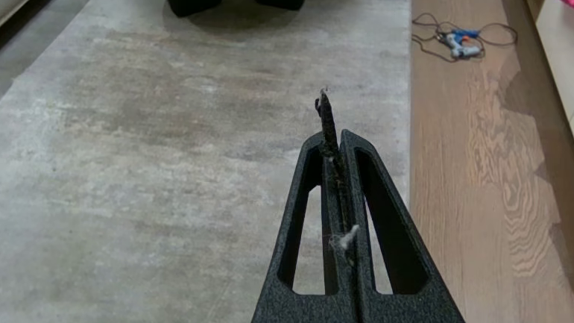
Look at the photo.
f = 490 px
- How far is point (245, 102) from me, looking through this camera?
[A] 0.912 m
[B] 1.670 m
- B
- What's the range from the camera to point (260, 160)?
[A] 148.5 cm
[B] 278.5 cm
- A
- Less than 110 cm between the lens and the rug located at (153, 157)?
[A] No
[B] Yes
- A
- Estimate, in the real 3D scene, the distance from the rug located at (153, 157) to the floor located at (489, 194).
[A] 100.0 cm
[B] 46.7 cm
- A
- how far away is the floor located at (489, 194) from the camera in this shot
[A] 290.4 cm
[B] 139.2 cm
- B
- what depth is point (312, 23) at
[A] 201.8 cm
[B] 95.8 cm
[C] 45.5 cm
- A
